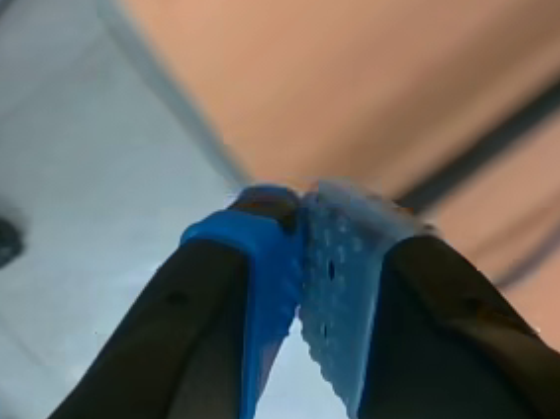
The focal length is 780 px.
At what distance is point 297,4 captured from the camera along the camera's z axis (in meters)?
0.311

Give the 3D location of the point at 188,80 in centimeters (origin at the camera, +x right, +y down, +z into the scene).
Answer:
(-3.8, -5.4, 32.2)

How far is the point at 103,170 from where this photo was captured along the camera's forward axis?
108.1 cm

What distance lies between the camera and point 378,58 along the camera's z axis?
0.319m

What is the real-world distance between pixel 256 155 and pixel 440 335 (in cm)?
24.9

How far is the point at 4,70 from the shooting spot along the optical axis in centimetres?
102.5

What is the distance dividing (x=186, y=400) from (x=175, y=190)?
3.357 feet

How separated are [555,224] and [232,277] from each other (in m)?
0.277

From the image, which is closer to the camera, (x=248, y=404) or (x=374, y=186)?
(x=248, y=404)

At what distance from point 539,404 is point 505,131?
0.240 m

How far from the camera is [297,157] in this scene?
1.095 feet

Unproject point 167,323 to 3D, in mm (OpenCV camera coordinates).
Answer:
(-13, 13, 88)

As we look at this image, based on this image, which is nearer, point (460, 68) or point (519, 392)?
point (519, 392)

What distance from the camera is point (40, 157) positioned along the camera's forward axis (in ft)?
3.518

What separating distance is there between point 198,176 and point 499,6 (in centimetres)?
80.2

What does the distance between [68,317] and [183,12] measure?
36.85 inches

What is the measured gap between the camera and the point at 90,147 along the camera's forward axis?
1.068m

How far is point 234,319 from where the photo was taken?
0.331 ft

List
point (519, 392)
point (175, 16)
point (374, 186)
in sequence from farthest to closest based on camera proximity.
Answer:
point (374, 186) > point (175, 16) > point (519, 392)

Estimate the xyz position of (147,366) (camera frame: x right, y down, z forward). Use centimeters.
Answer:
(-1.4, 1.6, 8.0)

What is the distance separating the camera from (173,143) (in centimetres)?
106.8

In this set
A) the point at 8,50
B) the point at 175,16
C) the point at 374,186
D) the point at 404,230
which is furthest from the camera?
the point at 8,50

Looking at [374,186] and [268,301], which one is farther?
[374,186]
